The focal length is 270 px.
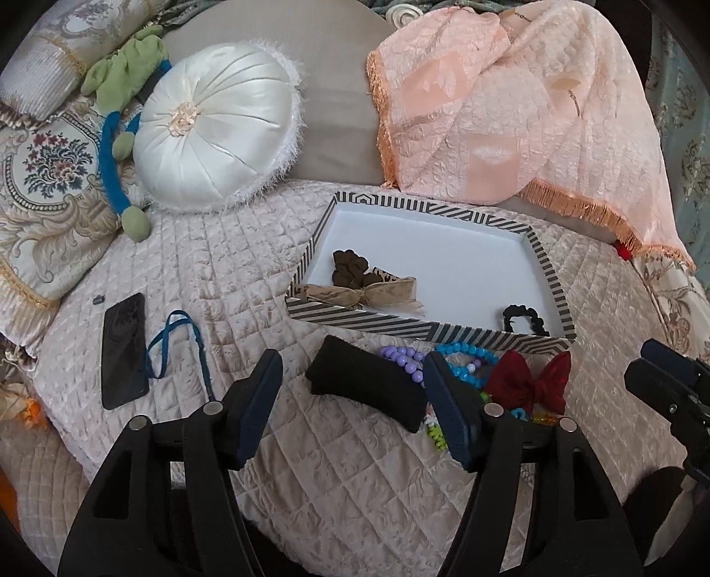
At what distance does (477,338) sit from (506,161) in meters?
0.363

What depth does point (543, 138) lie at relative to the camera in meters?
0.353

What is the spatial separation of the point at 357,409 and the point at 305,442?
53 mm

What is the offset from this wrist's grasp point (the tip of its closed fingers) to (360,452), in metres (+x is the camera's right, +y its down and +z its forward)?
(0.008, 0.097, 0.066)

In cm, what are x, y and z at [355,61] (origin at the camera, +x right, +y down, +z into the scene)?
(0.7, -44.7, 39.7)

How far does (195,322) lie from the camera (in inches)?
10.51

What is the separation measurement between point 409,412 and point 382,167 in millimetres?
473

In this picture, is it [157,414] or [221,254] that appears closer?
[157,414]

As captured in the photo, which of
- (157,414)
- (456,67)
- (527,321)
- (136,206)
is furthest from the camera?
(136,206)

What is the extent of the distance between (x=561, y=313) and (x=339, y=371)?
0.917ft

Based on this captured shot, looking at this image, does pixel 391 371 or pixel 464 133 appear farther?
pixel 464 133

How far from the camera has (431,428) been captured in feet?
0.670

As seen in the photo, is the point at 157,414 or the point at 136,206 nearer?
the point at 157,414

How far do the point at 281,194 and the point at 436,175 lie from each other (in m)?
0.302

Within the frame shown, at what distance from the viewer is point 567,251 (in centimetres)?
39.9

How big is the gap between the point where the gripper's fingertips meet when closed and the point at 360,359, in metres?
0.092

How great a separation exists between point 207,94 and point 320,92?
0.221 metres

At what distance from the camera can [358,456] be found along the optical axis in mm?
194

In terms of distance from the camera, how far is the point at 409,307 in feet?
0.966

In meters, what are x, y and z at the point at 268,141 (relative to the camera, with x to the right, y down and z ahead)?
(-0.140, -0.252, 0.397)

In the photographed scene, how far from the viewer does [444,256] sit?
0.362 m

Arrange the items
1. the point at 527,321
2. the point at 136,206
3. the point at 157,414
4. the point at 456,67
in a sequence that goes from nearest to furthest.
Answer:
the point at 157,414
the point at 527,321
the point at 456,67
the point at 136,206

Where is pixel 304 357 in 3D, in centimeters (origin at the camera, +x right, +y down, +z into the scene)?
(-4.6, 6.5, 25.9)

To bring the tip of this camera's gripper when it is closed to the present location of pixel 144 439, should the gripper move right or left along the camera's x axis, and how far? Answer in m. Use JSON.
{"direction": "left", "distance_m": 0.060}

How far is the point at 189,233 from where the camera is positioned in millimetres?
401

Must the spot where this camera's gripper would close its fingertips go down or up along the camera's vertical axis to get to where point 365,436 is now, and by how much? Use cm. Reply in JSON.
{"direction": "down", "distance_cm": 8.6}

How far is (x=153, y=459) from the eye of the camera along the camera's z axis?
52 mm
